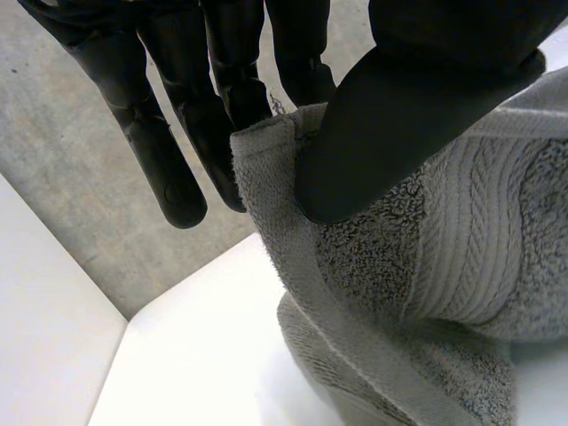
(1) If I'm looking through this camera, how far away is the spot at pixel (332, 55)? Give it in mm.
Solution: ~707 millimetres
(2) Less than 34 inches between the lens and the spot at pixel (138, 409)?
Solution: yes
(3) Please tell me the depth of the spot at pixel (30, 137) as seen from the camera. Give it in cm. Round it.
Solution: ~61 centimetres
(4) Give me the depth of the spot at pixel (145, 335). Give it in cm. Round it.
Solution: ~57 centimetres
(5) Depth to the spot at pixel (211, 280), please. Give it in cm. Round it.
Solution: ~62 centimetres
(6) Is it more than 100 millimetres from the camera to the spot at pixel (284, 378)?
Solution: yes
